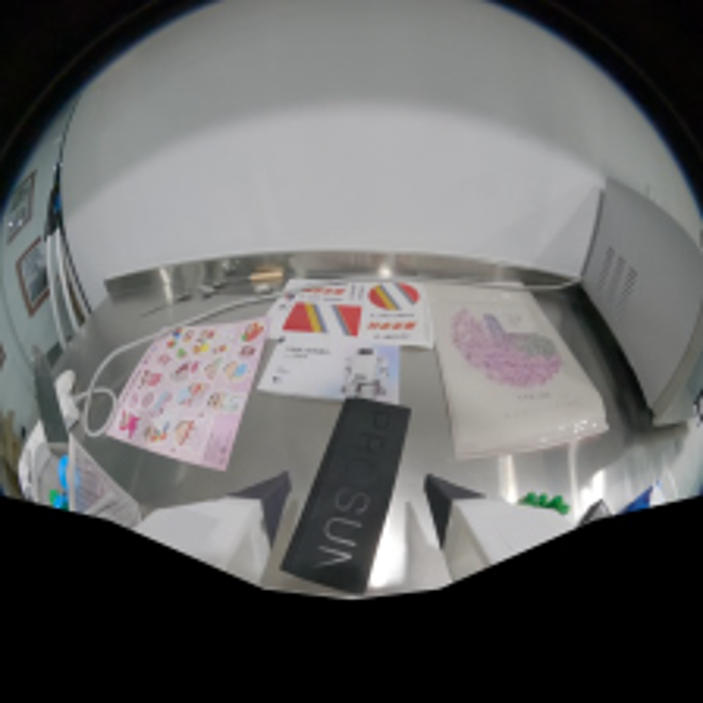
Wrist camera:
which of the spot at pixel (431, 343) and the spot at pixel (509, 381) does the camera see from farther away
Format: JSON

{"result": "spot at pixel (431, 343)"}

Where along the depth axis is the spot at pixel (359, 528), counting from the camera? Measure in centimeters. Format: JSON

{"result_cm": 15.7}

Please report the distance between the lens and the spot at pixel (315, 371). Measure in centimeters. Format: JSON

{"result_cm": 30.3}

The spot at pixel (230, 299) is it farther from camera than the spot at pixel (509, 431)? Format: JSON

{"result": true}

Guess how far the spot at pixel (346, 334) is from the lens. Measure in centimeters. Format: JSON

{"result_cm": 34.6}

